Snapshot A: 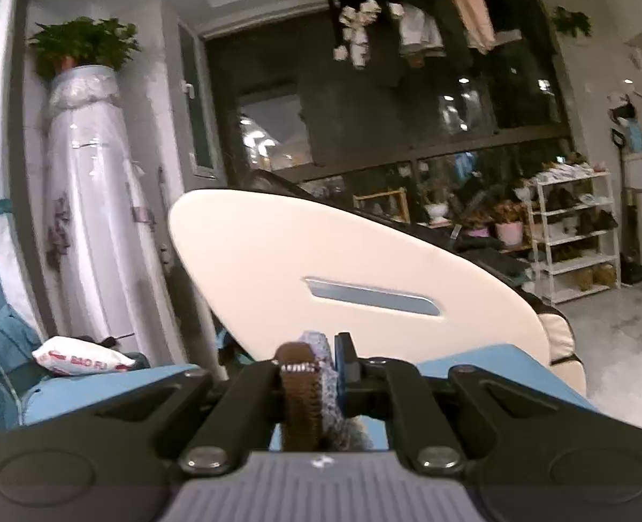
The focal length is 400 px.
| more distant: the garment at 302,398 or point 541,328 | Point 541,328. |
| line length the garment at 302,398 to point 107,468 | 5.1 centimeters. |
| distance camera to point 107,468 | 5.1 centimeters. |
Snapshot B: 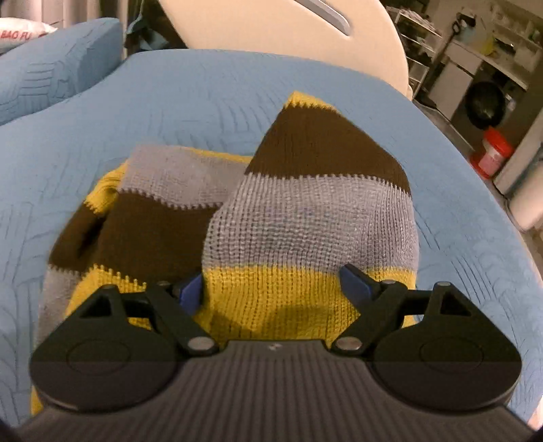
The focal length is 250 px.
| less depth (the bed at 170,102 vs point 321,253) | Point 321,253. |
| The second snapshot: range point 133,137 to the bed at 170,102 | 9.0 centimeters. |
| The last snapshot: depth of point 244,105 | 29.1 centimeters. |
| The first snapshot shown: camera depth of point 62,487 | 4.4 centimeters. |
